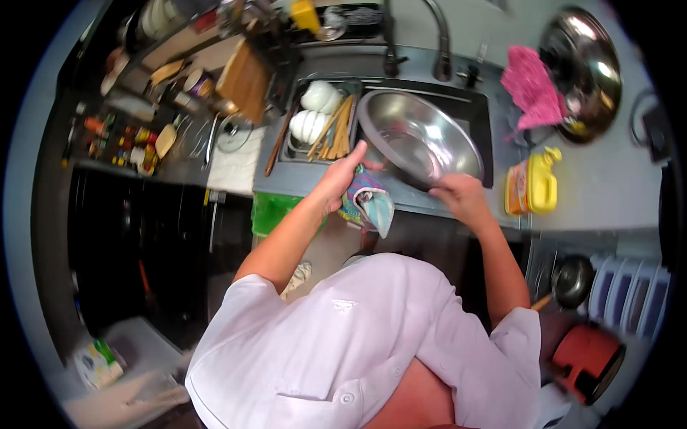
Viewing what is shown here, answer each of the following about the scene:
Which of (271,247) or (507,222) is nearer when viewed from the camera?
(271,247)

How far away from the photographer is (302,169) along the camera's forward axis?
0.687 metres

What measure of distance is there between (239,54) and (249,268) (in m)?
0.540

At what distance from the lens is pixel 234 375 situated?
147 millimetres

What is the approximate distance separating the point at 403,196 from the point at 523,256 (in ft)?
1.550

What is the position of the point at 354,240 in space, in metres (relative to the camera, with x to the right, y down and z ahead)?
(0.098, 0.157, 1.466)

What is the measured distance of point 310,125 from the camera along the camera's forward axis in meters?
0.653

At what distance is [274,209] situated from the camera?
2.840ft

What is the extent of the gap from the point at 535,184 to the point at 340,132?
583 mm

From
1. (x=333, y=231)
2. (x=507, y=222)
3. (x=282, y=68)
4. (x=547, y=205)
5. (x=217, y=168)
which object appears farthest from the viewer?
(x=333, y=231)

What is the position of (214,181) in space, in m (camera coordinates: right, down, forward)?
(-0.493, -0.137, 0.756)

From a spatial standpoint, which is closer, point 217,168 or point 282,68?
point 282,68

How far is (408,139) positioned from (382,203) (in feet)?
0.953

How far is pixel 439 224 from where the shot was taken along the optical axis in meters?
1.332

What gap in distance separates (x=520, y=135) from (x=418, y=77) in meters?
0.410

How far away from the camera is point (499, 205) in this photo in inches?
21.63

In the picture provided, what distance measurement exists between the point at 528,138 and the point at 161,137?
62.63 inches

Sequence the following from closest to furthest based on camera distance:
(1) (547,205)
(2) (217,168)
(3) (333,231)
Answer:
(1) (547,205)
(2) (217,168)
(3) (333,231)

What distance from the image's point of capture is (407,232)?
1.313m

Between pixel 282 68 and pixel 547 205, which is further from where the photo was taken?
pixel 282 68

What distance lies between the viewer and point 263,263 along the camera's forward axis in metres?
0.369

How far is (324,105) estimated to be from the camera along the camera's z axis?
690 millimetres

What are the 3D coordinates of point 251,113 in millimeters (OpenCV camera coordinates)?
(-278, -326, 596)
